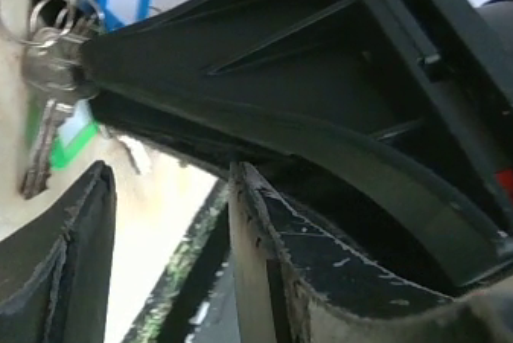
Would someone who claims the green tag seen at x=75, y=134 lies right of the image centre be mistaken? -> yes
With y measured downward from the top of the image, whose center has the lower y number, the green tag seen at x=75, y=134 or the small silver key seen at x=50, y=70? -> the small silver key
